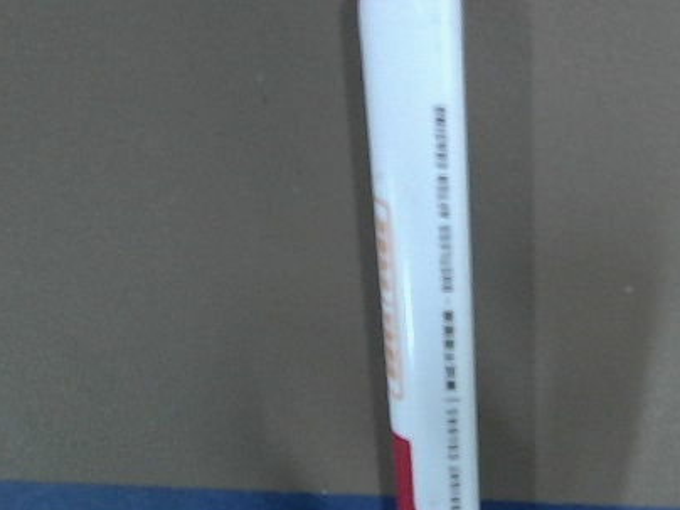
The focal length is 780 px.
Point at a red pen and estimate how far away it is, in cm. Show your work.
Position in the image: (425, 322)
Endpoints: (381, 304), (472, 297)
Size in pixels = sqrt((472 - 381)^2 + (304 - 297)^2) = 91 px
Real size ≈ 1.5 cm
Depth = focal length * real size / size in pixels = 780 * 1.5 / 91 = 12.9 cm
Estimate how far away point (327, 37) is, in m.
0.128
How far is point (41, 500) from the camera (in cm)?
15.9
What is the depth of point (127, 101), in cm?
13.3
